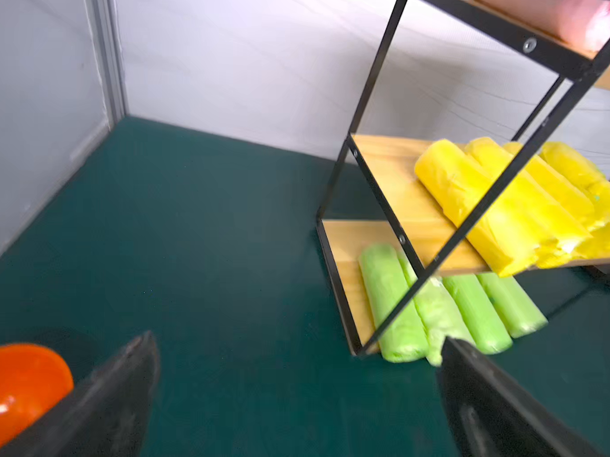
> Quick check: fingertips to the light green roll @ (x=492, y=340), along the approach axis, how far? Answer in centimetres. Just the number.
18.1
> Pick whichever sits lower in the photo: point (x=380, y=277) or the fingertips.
the fingertips
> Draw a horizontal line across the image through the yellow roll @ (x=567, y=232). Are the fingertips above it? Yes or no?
no
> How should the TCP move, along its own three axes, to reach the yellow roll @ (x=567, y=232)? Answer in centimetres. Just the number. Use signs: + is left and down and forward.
[-23.2, 6.3, 15.2]
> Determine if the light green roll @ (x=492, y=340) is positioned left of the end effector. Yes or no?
no
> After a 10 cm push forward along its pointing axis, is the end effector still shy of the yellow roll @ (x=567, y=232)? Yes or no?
yes
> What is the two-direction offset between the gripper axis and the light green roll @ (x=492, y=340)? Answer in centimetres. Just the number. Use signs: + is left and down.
[-23.3, 23.1]
